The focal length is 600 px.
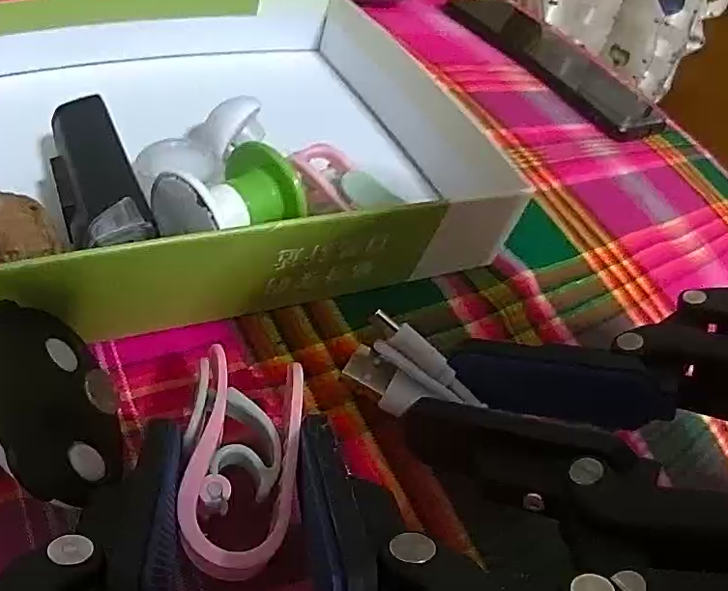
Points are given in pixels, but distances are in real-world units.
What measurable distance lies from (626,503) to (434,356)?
6.4cm

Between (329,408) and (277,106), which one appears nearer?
(329,408)

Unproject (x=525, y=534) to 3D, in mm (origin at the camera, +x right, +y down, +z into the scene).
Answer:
(45, 62, 145)

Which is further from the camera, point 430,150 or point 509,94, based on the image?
point 509,94

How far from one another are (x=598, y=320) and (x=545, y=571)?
100 mm

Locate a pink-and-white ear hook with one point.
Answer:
[242, 487]

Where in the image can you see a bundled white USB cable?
(396, 366)

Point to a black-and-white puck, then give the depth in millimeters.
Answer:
(43,400), 103 millimeters

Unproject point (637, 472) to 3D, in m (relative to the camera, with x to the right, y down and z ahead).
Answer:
(0.056, 0.034, 0.106)

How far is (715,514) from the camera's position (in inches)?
3.43

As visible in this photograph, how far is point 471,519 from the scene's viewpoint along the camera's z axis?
144 mm

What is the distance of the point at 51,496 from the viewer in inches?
3.73

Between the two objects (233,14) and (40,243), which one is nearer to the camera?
(40,243)

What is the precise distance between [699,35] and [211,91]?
93.7 centimetres

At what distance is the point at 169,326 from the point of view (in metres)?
0.15

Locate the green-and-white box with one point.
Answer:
[82,294]

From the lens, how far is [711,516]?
87 millimetres

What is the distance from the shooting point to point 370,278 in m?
0.18

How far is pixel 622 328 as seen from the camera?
209 millimetres

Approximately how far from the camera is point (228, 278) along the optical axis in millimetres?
145

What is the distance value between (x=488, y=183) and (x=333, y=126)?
0.239 ft
